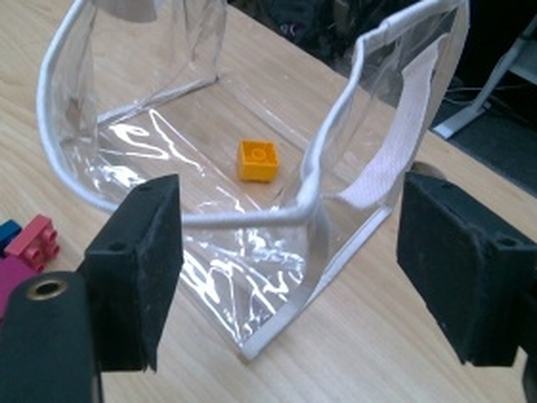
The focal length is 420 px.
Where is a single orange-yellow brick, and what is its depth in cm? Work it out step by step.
Position in the image: (258, 161)
Endpoints: (257, 140), (257, 182)
Span in the image = 182 - 140 = 42 px
Physical span: about 3.9 cm
Depth = focal length * physical span / span in the image = 420 * 3.9 / 42 = 39.0 cm
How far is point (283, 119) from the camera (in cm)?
44.8
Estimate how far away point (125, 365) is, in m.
0.072
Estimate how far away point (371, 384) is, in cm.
26.5
